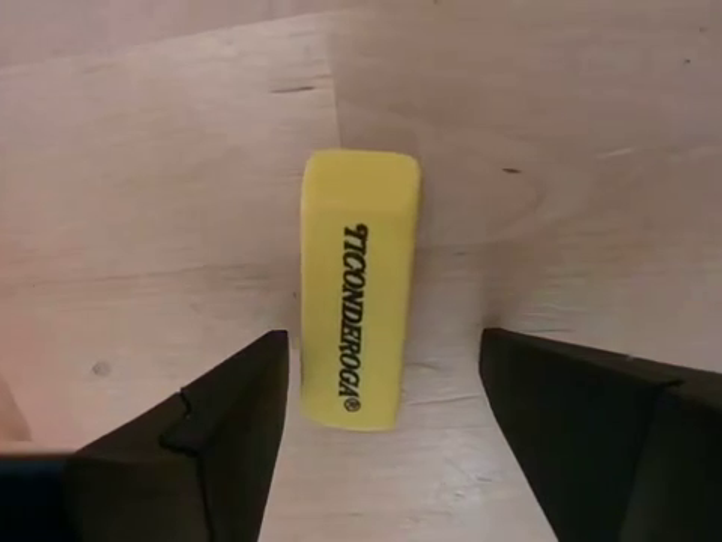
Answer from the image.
The estimated depth of the yellow eraser stick seen at <361, 307> from the camera is 93 mm.
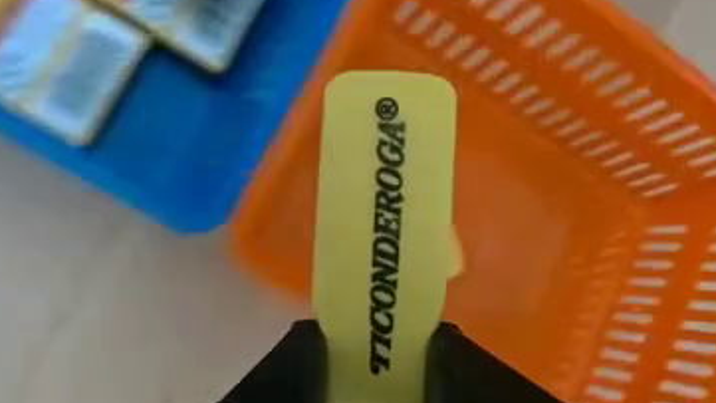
The estimated depth of the point at <179, 382> from the camera is 185 mm.
